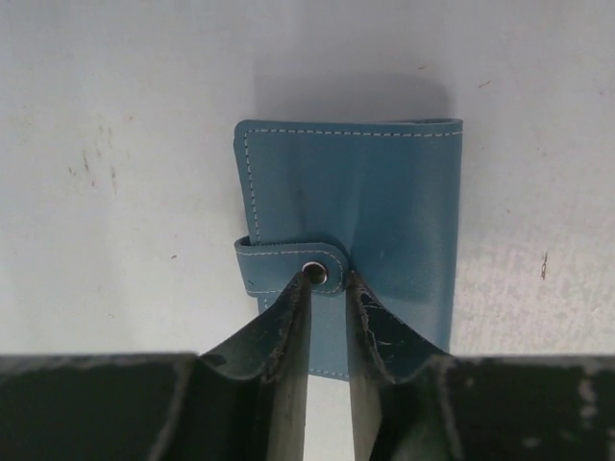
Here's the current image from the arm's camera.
[request] Tell me whether point 69,46 is closer to the camera than point 279,373. Return JSON.
[reply] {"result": false}
[request] Tell me whether point 430,357 is closer to the camera than point 163,303. Return JSON.
[reply] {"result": true}
[request] For this image, determine the depth of point 456,86. Measure in metres. Return JSON.
[reply] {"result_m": 0.127}
